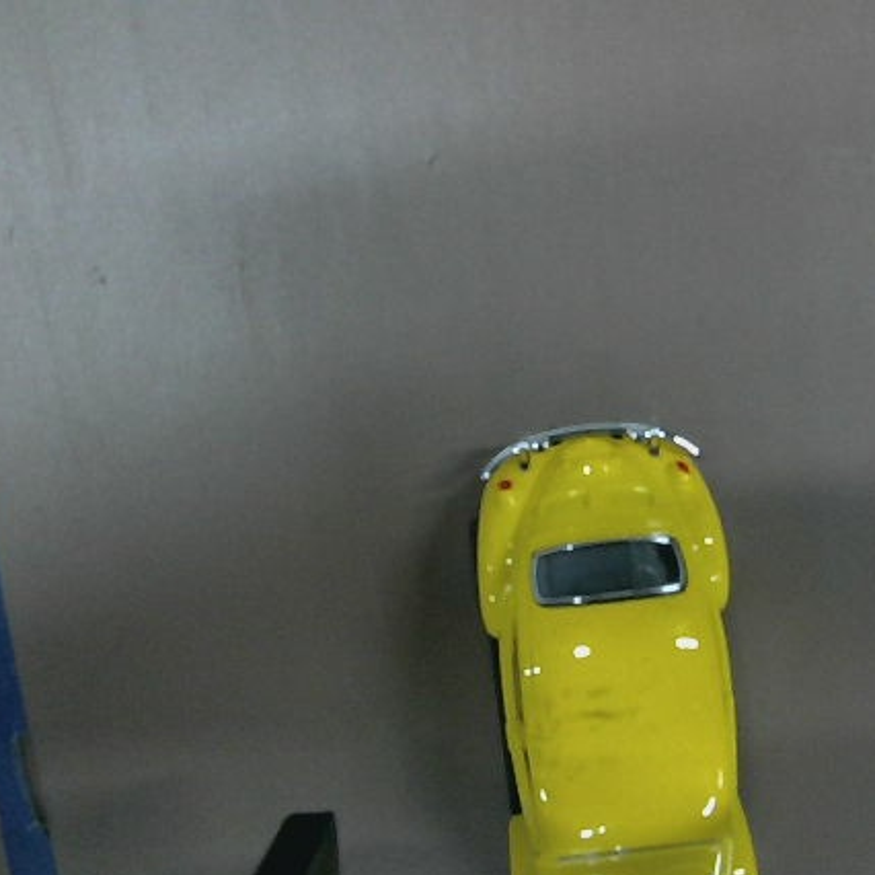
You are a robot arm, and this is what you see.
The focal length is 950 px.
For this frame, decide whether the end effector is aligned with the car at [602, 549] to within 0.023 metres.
No.
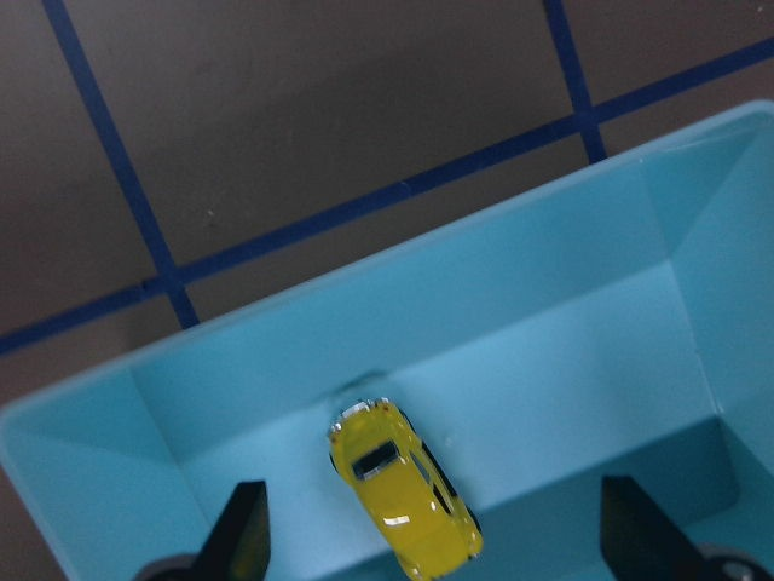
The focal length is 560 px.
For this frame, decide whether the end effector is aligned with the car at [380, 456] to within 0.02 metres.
No.
